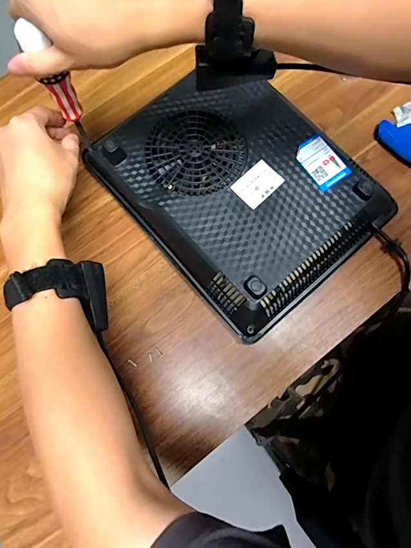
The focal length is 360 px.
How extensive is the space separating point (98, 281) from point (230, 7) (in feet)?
0.817

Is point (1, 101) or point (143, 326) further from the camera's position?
point (1, 101)

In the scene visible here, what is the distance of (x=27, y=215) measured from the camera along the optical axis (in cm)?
30.5

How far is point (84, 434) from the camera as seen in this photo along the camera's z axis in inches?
9.55

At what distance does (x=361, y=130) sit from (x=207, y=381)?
0.410 metres

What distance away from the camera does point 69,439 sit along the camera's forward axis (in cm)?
24.1

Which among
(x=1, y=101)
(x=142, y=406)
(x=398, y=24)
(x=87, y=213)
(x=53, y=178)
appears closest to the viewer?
(x=398, y=24)

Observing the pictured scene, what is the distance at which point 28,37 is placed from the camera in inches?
11.94

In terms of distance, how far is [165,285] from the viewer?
1.526ft

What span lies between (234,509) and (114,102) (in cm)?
68.6

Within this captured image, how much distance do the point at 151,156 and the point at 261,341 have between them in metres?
0.269

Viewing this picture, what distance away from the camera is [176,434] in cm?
42.6

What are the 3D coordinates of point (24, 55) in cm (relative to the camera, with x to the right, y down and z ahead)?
(-15.5, -18.6, 30.8)

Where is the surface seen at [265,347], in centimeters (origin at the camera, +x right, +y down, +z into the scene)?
(7.4, 9.1, 44.9)

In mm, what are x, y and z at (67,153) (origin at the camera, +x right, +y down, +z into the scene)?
(-136, -119, 355)

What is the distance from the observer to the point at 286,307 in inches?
17.61

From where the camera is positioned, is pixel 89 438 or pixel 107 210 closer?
pixel 89 438

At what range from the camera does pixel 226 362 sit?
447 millimetres

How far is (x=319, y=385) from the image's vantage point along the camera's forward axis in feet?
1.795

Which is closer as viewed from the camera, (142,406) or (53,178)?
(53,178)

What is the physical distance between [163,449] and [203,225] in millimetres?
267

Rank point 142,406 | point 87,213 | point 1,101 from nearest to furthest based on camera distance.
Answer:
1. point 142,406
2. point 87,213
3. point 1,101

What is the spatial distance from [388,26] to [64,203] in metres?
0.284
